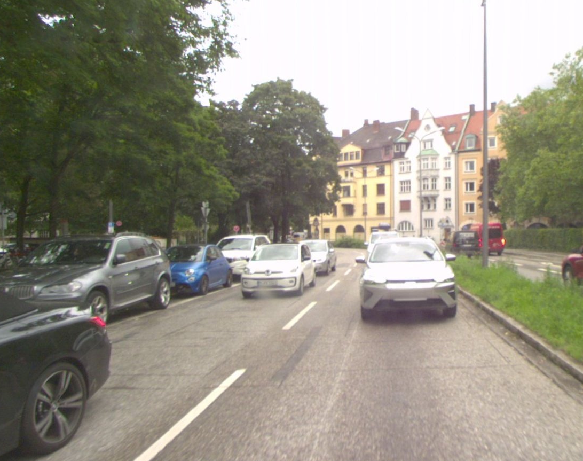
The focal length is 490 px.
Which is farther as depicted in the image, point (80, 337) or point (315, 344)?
point (315, 344)

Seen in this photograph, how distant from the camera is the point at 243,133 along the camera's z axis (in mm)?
41821

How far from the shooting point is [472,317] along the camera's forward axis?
927 cm

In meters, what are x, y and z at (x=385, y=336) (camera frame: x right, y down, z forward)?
(1.64, 1.79, 8.00)

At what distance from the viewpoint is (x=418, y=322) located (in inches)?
351

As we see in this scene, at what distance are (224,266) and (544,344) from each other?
1157cm

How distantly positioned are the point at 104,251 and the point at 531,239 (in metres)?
39.4

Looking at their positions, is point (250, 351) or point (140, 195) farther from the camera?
point (140, 195)

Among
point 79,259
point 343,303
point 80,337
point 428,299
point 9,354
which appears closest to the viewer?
point 9,354

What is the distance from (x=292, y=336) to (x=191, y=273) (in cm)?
639

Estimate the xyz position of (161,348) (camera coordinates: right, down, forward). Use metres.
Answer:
(-1.96, 1.88, 8.25)

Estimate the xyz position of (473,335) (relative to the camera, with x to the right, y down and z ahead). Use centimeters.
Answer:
(307, 175, 762)

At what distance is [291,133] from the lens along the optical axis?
4477cm

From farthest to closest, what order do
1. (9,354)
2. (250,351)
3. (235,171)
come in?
(235,171) → (250,351) → (9,354)

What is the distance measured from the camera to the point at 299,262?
44.8ft

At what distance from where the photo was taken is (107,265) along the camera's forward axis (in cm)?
992

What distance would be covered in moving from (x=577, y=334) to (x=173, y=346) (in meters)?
6.17

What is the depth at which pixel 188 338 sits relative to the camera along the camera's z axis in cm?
880

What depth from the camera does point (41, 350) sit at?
4058mm

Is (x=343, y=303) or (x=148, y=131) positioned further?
(x=148, y=131)

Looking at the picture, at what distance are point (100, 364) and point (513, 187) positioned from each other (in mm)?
46972

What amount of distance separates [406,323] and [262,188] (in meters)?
32.6

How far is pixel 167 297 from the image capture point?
12.2m
